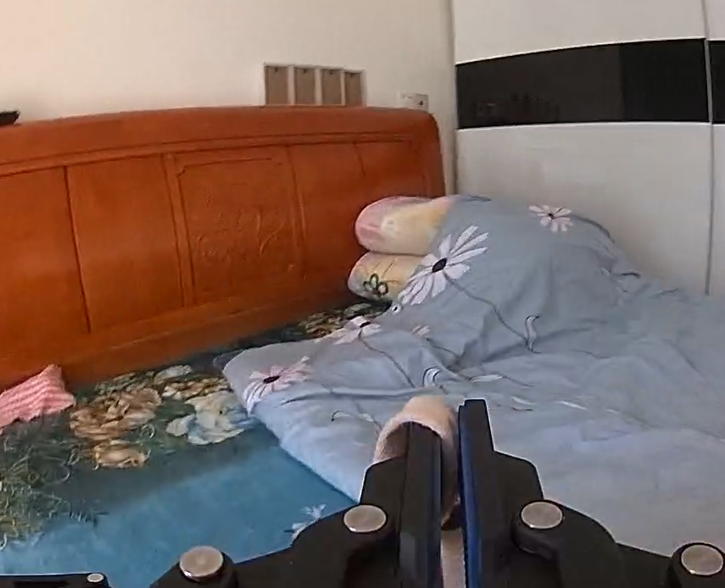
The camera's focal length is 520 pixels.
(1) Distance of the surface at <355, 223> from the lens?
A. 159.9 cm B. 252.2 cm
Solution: A
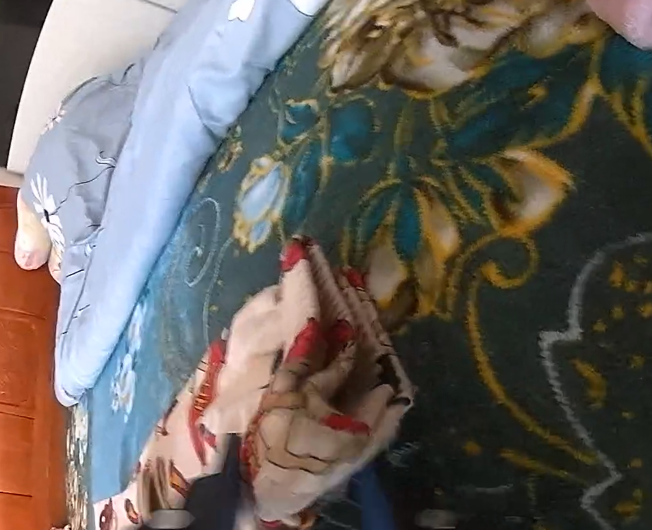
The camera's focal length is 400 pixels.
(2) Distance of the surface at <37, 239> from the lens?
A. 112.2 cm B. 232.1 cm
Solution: A
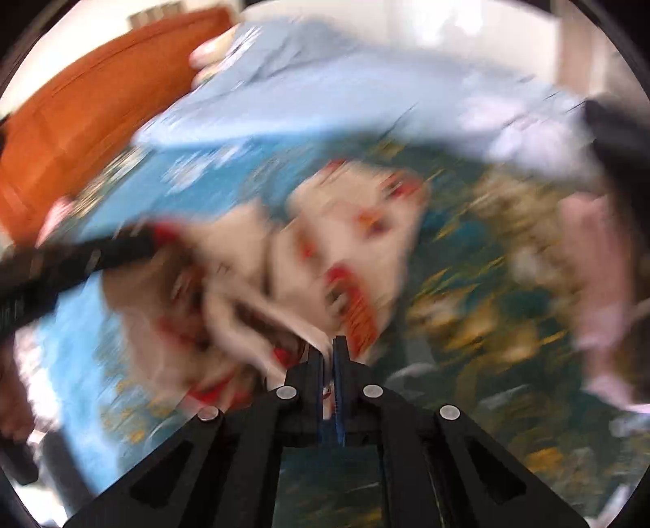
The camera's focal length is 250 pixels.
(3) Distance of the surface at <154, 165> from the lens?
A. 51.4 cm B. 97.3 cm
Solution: A
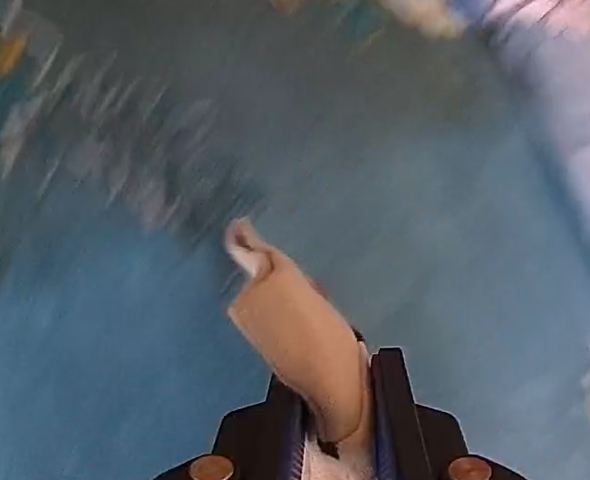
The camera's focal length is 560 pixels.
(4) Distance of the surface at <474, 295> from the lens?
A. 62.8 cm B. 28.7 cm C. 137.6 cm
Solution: B
